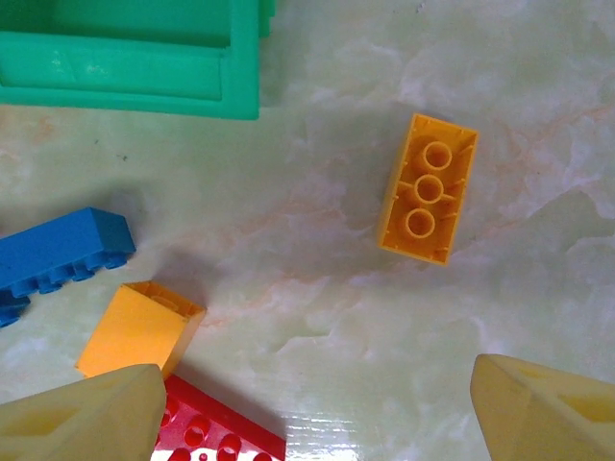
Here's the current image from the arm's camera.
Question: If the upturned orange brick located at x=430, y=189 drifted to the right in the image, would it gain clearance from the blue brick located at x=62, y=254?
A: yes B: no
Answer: A

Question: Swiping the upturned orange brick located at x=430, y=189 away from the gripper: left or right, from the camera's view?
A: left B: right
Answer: B

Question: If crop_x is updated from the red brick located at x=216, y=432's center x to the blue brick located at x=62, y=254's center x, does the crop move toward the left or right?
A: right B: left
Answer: B

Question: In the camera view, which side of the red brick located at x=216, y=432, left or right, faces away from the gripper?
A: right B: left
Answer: B

